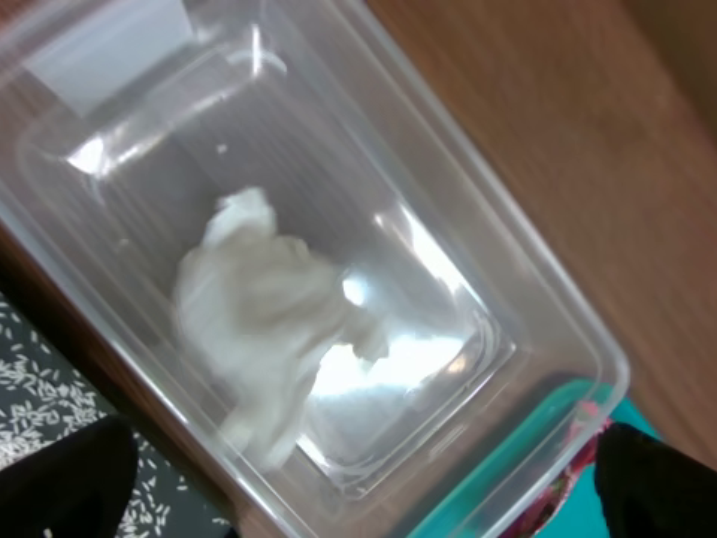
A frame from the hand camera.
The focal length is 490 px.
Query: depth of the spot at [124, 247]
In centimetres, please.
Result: 30.5 centimetres
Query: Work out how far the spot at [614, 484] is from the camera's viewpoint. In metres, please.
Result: 0.088 metres
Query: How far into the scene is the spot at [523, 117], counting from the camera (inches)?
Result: 14.1 inches
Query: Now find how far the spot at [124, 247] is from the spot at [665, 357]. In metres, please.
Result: 0.406 metres
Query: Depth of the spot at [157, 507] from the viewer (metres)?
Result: 0.306 metres
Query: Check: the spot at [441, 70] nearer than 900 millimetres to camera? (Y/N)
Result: Y
